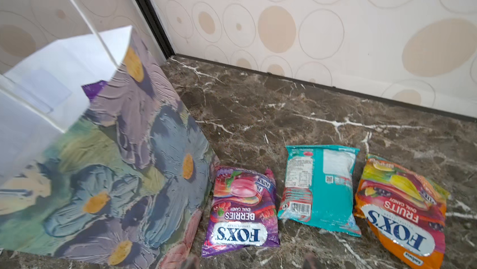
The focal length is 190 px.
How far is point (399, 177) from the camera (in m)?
0.315
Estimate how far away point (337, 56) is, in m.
0.462
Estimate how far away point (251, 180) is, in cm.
35.2
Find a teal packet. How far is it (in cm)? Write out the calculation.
Location: (319, 186)
Opposite edges: (318, 228), (329, 145)
Size in the image = sqrt((329 - 318)^2 + (228 - 145)^2) = 84 px
Physical size: about 14.7 cm
Depth = focal length * physical size / size in the image = 190 * 14.7 / 84 = 33.2 cm
